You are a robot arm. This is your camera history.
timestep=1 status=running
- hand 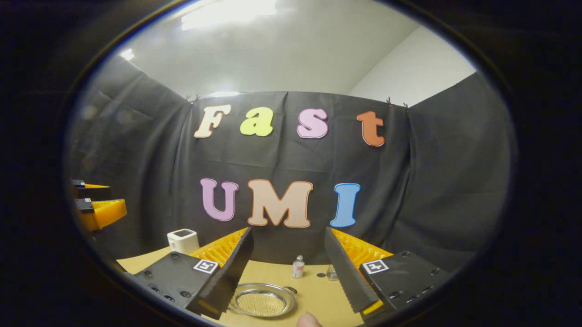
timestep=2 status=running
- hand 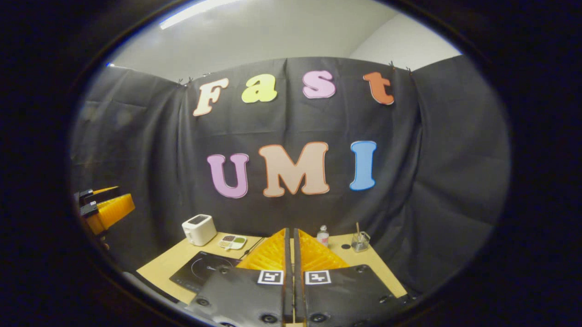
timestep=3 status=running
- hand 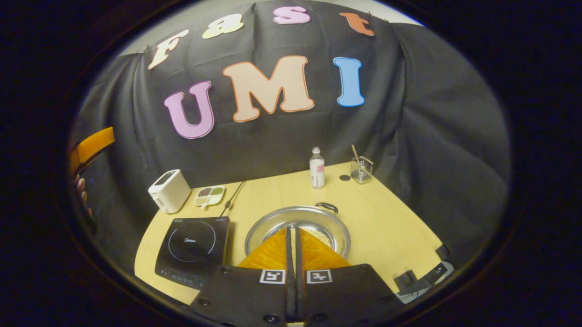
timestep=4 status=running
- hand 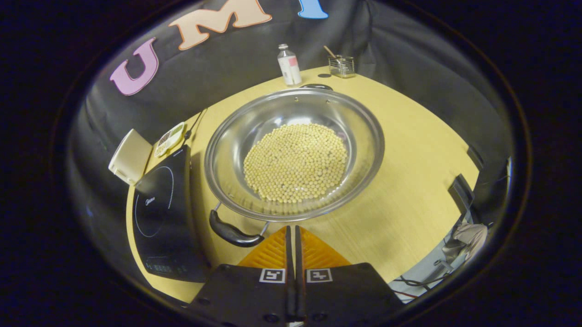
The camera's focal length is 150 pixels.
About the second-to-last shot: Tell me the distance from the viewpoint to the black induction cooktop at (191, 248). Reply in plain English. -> The depth is 30.7 centimetres.
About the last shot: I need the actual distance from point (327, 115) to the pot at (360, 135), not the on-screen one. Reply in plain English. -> 8.5 centimetres or so.
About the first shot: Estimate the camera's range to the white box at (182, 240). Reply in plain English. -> About 57.5 centimetres from the camera.
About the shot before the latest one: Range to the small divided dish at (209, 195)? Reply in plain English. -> The camera is 63.8 centimetres from the small divided dish at (209, 195).
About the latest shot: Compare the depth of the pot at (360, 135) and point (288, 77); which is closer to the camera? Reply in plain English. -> The pot at (360, 135).
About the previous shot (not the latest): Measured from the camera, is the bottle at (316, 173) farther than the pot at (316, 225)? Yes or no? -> Yes
